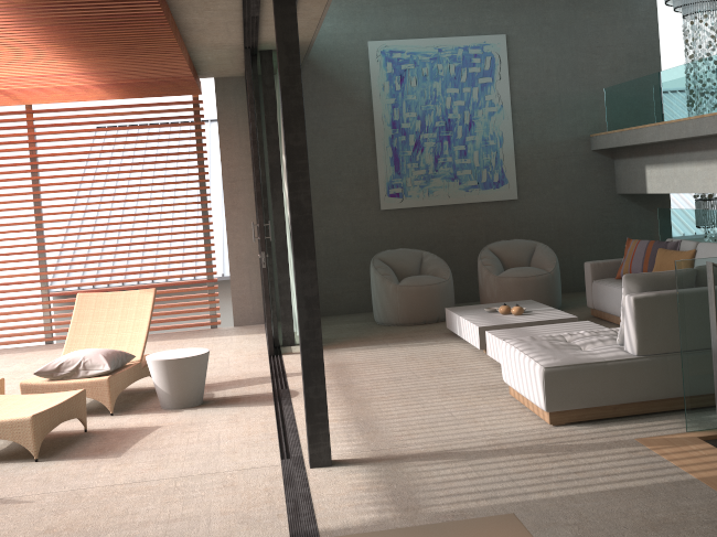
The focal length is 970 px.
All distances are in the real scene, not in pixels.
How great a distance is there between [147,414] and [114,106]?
5.26 m

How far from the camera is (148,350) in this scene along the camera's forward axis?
34.5ft

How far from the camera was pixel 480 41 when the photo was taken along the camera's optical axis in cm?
1181

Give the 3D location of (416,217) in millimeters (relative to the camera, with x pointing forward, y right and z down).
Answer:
(11923, 712, -624)

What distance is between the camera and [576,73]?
39.4 ft

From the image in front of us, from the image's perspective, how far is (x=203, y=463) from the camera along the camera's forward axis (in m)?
5.85

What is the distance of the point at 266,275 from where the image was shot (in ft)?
30.4

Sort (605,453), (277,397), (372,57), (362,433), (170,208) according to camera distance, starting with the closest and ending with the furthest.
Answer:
(605,453) → (362,433) → (277,397) → (372,57) → (170,208)

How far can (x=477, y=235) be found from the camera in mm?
12020

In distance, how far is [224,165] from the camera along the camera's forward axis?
11.6 m

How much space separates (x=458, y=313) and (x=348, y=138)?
10.9 feet

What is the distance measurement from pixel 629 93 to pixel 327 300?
437cm

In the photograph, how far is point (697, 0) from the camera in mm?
11432

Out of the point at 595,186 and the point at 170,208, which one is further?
the point at 170,208

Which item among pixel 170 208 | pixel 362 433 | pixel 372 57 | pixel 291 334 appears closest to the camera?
pixel 362 433

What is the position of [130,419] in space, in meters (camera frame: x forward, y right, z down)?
(7.21, -1.64, 1.08)

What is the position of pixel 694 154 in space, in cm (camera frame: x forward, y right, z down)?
(992, 349, -118)

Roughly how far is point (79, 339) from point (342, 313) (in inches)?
167

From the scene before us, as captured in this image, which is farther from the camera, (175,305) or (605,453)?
(175,305)

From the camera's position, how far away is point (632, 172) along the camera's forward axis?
11.6 metres

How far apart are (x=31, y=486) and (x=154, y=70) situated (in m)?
4.60

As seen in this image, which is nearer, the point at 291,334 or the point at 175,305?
the point at 291,334

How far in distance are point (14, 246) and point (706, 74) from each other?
25.8 ft
